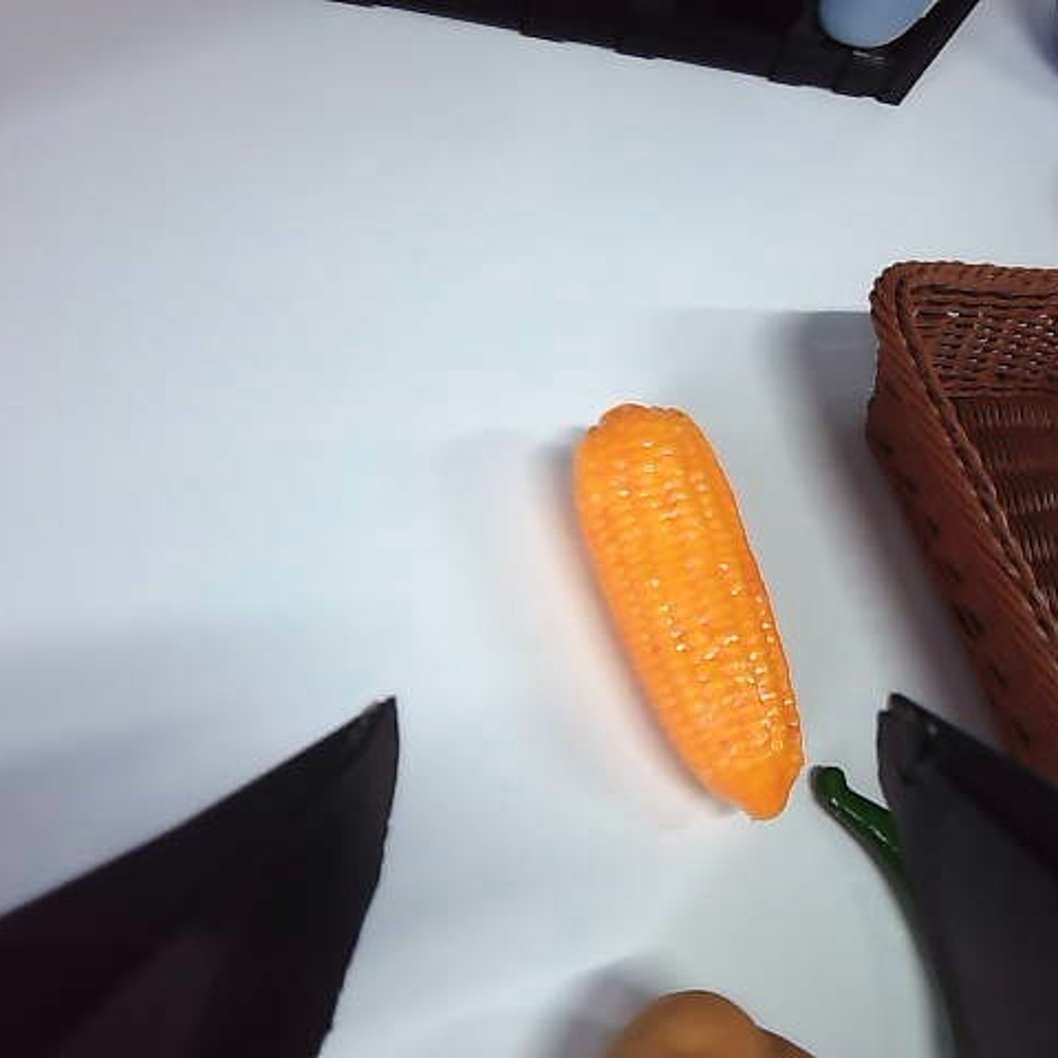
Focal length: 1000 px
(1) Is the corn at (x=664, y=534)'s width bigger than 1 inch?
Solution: yes
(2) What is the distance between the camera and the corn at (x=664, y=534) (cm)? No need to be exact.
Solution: 31 centimetres
